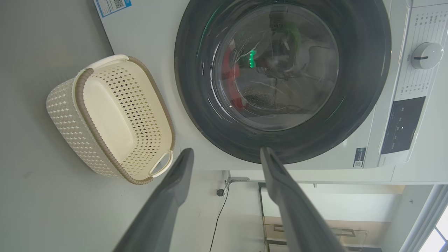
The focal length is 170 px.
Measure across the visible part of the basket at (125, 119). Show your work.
Real size ≈ 22.2 cm
Edge pixels: (75, 151), (161, 97)
Apparent size = √((161 − 75)² + (151 − 97)²) = 102 px
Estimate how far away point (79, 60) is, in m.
0.372
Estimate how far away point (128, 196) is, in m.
0.527
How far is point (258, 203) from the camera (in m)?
2.976
